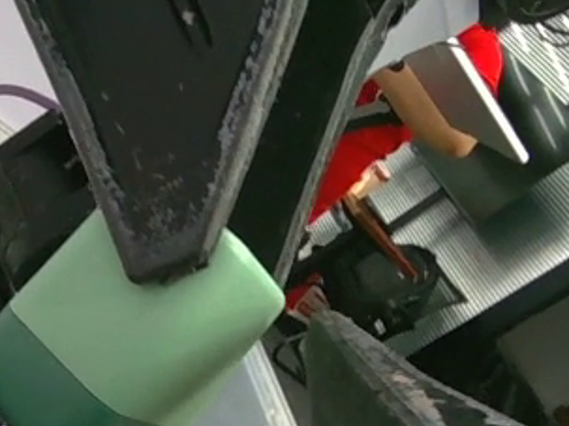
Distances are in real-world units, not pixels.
- pixel (x=269, y=60) / pixel (x=126, y=229) distance: 33 mm
- pixel (x=417, y=248) z-depth: 4359 mm
- pixel (x=297, y=74) depth from viewpoint: 173 mm
- pixel (x=265, y=361) → pixel (x=417, y=248) length: 3452 mm
- camera range to pixel (x=549, y=259): 4309 mm
- pixel (x=269, y=60) z distance from camera: 123 mm
- pixel (x=265, y=361) distance from viewpoint: 976 mm
- farther from camera (pixel (x=126, y=229) vs pixel (x=509, y=256)): Pixel (x=509, y=256)
